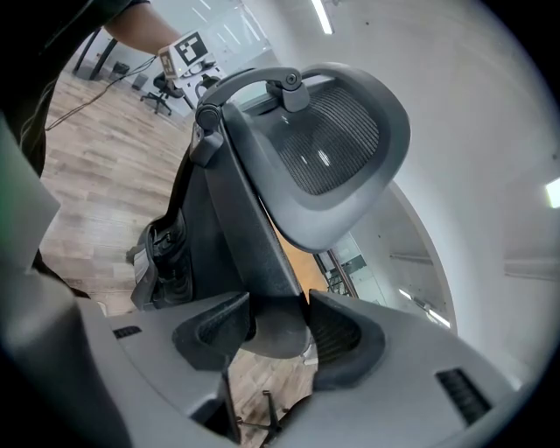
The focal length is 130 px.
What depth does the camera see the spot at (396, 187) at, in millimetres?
1322 millimetres
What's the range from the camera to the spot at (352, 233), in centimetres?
637.4 centimetres
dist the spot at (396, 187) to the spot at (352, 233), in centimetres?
561.6 centimetres
